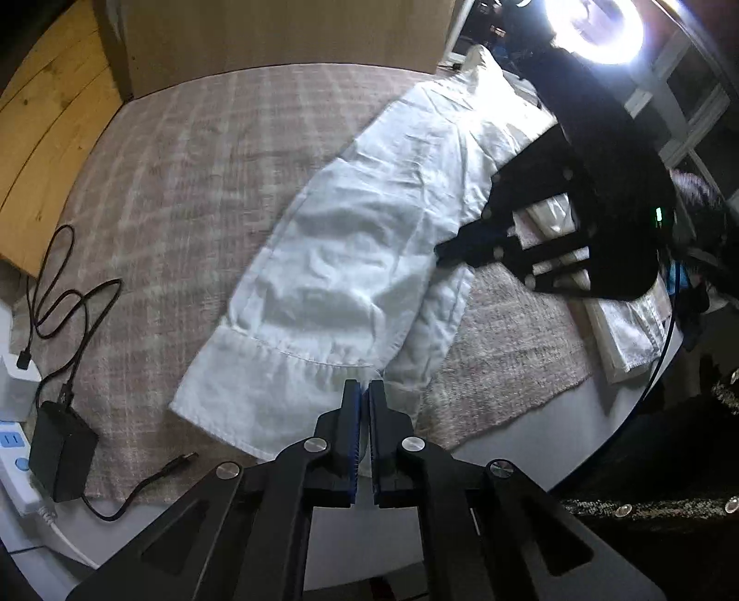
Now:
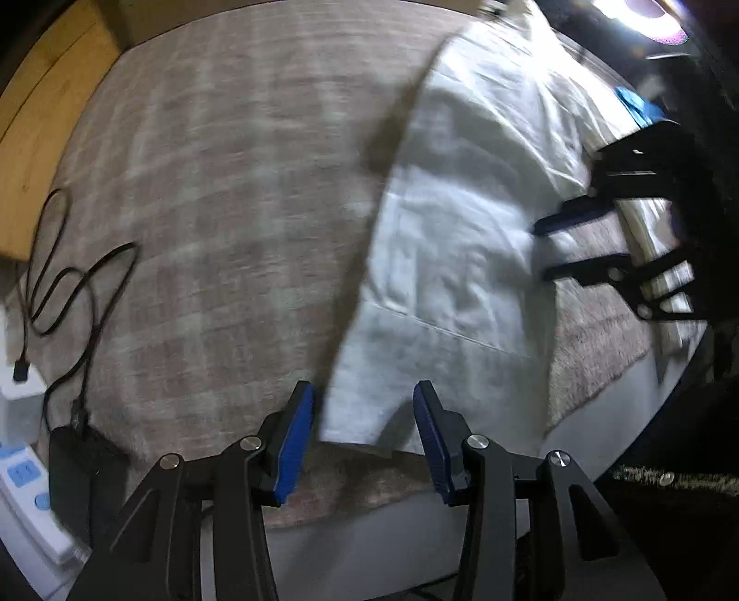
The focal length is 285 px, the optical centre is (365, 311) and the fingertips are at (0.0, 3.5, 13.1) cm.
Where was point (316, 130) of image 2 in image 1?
[253, 201]
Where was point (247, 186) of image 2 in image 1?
[199, 245]
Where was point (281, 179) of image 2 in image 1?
[222, 241]
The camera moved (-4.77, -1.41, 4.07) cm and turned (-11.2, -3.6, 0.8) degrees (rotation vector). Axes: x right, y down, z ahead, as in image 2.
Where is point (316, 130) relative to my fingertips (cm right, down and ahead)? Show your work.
Match in image 1: (253, 201)
Lens distortion: too large to triangulate
Estimated depth ~ 14.2 cm
Right of the camera ~ -2.9 cm
Down from the camera ~ -10.7 cm
From the fingertips = (right, down, depth) - fingertips = (-2.9, -10.7, 14.2) - (0.0, 3.5, 13.1) = (-2.9, -14.2, 1.1) cm
Would closing now pinch that exact spot? no
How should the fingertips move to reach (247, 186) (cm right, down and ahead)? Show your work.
Match in image 1: (199, 245)
Lens distortion: too large to triangulate
Estimated depth ~ 13.1 cm
Right of the camera ~ -6.3 cm
Down from the camera ~ -6.6 cm
From the fingertips = (right, down, depth) - fingertips = (-6.3, -6.6, 13.1) - (0.0, 3.5, 13.1) = (-6.3, -10.1, 0.0) cm
Would closing now pinch that exact spot? no
